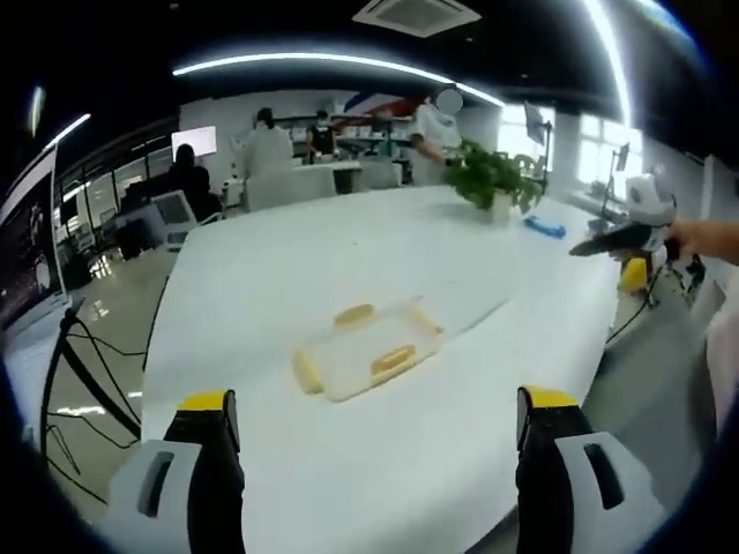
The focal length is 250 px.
If I'm looking through this camera, how far away is the potted plant at pixel (485, 179)?
Options: 2619 mm | 395 mm | 742 mm | 1394 mm
Answer: 742 mm
In this image, which is closer: the white table at pixel (335, 247) or the spot at pixel (443, 163)?
Options: the spot at pixel (443, 163) | the white table at pixel (335, 247)
Answer: the white table at pixel (335, 247)
For this image, determine the depth of the container at pixel (358, 357).
Options: 523 mm | 307 mm | 180 mm
Answer: 307 mm
Quick one: depth of the spot at pixel (267, 201)?
Options: 1015 mm | 624 mm | 236 mm | 384 mm
Answer: 1015 mm
please estimate depth for the spot at pixel (469, 77)
Options: 937 mm | 3367 mm | 1777 mm
Answer: 3367 mm
